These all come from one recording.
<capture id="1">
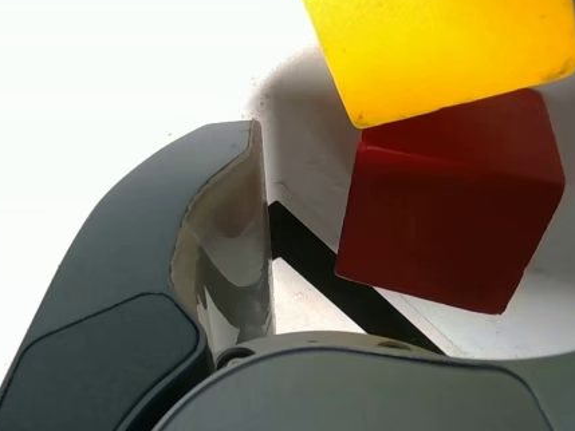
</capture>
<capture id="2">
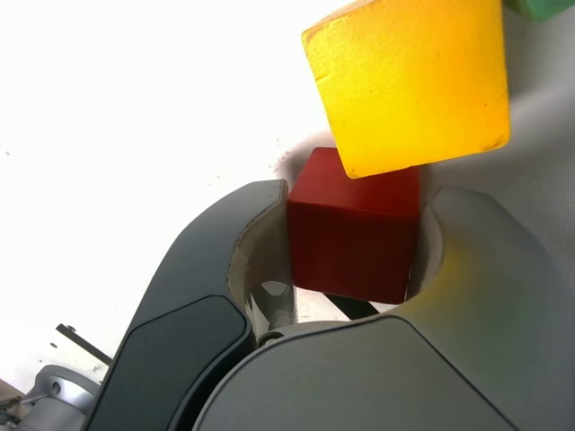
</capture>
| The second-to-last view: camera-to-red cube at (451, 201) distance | 10.9 cm |
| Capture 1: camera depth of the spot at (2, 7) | 15.0 cm |
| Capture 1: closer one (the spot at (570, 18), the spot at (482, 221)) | the spot at (570, 18) |
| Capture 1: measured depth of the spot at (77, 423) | 6.1 cm |
